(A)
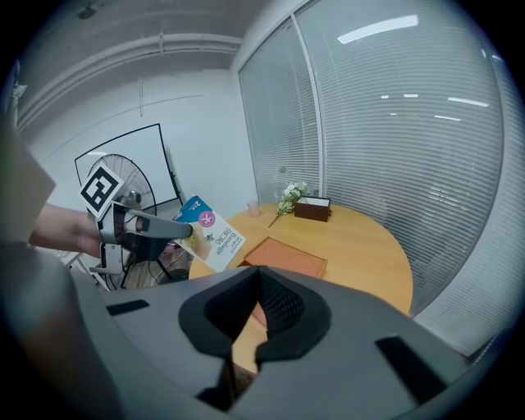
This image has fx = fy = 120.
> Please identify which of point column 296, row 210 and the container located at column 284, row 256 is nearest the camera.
The container located at column 284, row 256 is the nearer one.
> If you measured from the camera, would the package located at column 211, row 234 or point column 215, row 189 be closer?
The package located at column 211, row 234 is closer.
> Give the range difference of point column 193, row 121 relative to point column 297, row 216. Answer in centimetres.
My estimate is 61.4 centimeters.
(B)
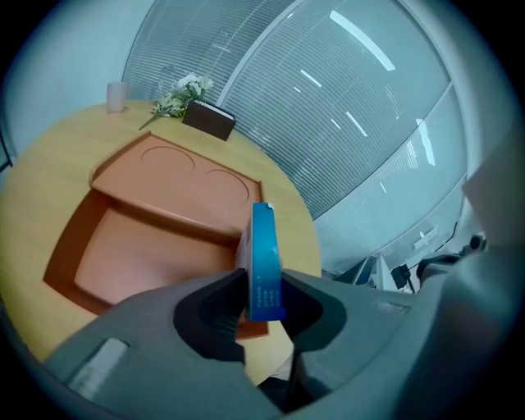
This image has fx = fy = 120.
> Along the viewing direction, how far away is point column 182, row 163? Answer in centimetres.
About 17.7 centimeters.
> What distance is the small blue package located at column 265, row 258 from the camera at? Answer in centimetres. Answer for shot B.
Estimated at 9.4 centimeters.
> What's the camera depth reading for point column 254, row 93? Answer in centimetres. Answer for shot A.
I'd say 115.5 centimeters.
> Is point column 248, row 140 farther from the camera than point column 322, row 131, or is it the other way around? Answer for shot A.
Point column 248, row 140, I'd say.
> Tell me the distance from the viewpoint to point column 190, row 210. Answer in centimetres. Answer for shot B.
The camera is 14.1 centimeters from point column 190, row 210.
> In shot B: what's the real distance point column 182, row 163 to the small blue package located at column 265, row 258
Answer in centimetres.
My estimate is 19.2 centimeters.
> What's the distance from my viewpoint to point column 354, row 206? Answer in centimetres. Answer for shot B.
It's 89.7 centimeters away.
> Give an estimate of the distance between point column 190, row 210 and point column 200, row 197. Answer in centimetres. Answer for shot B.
I get 2.8 centimeters.
